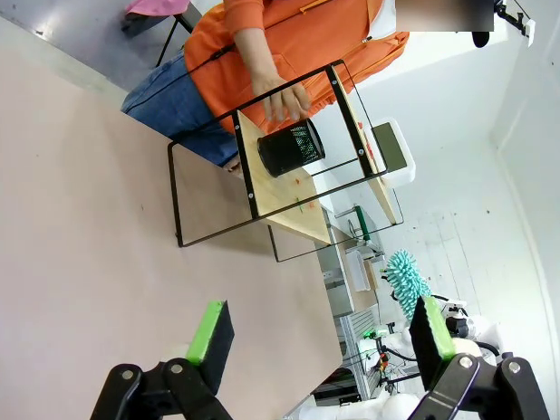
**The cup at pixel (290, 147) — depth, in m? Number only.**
0.610

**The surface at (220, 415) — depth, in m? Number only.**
0.075

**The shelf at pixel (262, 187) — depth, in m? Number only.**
0.560

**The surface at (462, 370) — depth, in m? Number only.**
0.080

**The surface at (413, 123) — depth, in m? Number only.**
3.537

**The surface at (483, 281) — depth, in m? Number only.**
3.383

